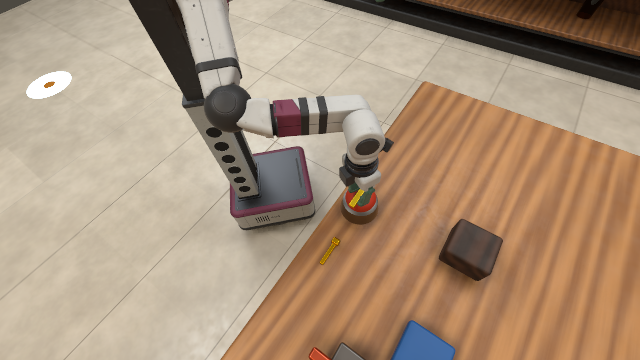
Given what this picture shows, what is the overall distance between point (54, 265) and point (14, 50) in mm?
2627

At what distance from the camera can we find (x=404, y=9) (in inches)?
102.57

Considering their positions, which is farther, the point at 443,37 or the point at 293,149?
the point at 443,37

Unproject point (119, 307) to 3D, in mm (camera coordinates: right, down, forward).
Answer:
(-1009, 642, 1408)

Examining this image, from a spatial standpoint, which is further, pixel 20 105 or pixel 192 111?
pixel 20 105

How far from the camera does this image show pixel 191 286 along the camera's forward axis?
1446 mm

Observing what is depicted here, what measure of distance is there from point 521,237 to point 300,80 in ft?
6.448

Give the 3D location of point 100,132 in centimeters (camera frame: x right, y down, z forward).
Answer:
(-163.4, -35.4, 208.3)

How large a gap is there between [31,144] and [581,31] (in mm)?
4093

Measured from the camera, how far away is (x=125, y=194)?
5.819 ft

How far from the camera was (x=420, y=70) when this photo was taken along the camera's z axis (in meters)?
2.277

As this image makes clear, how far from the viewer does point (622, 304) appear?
61.5 centimetres

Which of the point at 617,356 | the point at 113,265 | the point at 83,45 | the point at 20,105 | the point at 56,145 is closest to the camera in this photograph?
the point at 617,356

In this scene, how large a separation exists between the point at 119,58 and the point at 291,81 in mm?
1681

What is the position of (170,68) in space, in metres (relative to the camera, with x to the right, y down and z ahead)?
(-0.429, -0.320, 0.804)

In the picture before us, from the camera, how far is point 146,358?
4.208 feet

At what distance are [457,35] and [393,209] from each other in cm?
238.2

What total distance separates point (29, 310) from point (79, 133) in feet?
4.105

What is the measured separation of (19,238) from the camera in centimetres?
164.5

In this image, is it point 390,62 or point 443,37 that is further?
point 443,37

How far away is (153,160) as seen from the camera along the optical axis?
1912 millimetres

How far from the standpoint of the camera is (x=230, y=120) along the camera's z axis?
1.573 ft

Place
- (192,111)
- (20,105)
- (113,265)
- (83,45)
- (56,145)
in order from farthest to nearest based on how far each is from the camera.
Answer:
1. (83,45)
2. (20,105)
3. (56,145)
4. (113,265)
5. (192,111)
